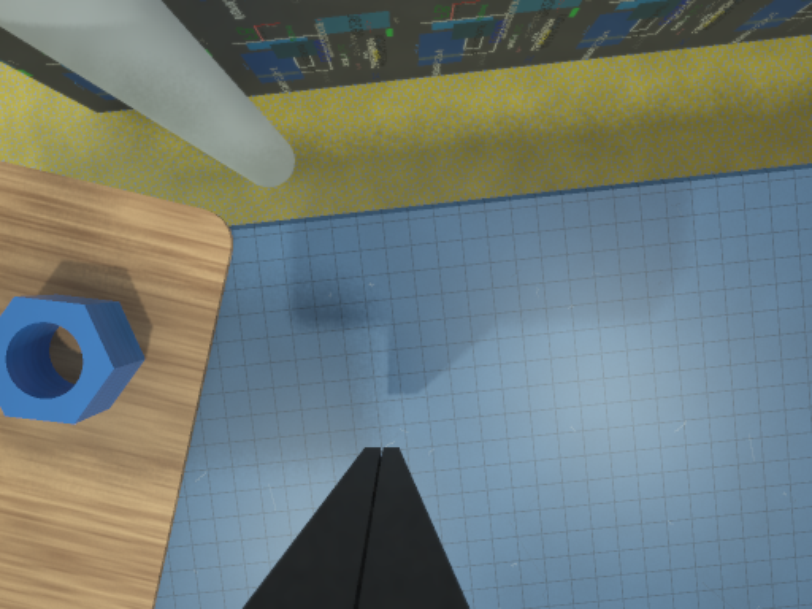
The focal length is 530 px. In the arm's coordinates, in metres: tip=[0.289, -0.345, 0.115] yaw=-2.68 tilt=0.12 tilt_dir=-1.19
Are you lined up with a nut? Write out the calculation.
Nut: at (35, 368)
Where the gripper would land: (386, 428)
Offset right in the picture: about -0.119 m
Offset up in the picture: about 0.024 m
Picture right, in the arm's axes = (cos(yaw), sin(yaw)) = (cos(-2.68), sin(-2.68)) = (-0.895, -0.445)
Picture up, in the arm's axes = (-sin(yaw), cos(yaw)) = (0.445, -0.895)
Move = offset right * picture right + offset up * picture up = -0.119 * (-0.895, -0.445) + 0.024 * (0.445, -0.895) = (0.117, 0.031) m
New position = tip + move = (0.289, -0.345) + (0.117, 0.031) = (0.406, -0.314) m
Distance to move = sqrt(0.117^2 + 0.031^2) = 0.121 m
Lined up (within 0.02 m)? 0.121 >= 0.02, so no
